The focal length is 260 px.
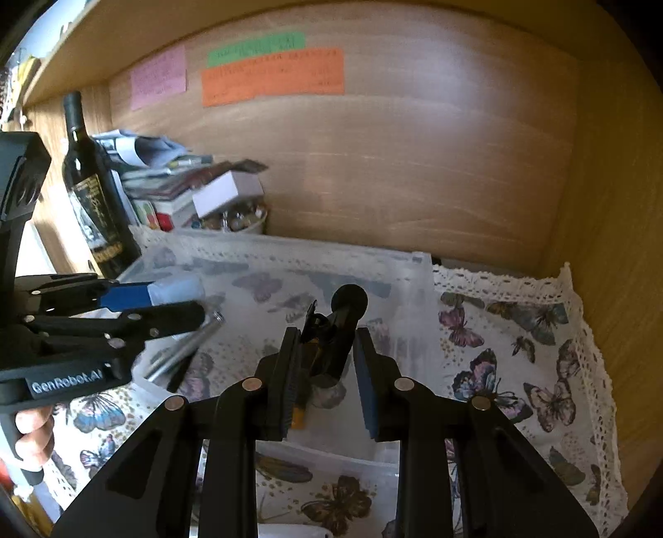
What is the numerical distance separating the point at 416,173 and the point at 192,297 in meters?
0.274

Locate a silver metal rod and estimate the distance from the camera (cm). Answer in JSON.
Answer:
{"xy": [187, 352], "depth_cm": 19.7}

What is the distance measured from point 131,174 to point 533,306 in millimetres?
532

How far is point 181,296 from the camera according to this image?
0.141 meters

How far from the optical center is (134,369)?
0.177 m

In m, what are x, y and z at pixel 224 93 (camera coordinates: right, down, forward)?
(-0.138, -0.248, 0.265)

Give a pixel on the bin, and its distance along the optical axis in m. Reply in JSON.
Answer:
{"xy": [414, 281], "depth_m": 0.272}

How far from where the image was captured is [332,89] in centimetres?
24.2

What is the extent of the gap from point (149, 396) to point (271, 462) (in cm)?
11.5

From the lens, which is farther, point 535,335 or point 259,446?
point 535,335

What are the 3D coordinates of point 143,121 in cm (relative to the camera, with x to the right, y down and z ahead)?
(-32.0, -27.1, 30.5)

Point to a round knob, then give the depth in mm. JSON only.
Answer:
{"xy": [338, 327], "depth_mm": 120}

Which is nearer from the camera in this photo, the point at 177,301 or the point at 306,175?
the point at 177,301

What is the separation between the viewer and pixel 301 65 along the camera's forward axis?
228mm

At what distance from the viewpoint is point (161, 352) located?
0.195 metres

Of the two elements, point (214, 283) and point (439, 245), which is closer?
point (214, 283)

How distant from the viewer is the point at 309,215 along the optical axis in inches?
13.91

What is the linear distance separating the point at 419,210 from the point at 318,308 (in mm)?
184

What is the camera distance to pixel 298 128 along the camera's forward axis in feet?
0.926

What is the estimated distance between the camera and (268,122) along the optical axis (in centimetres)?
28.5

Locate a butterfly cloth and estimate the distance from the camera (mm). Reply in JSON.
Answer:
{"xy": [518, 356], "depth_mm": 182}

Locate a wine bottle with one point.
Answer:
(89, 190)
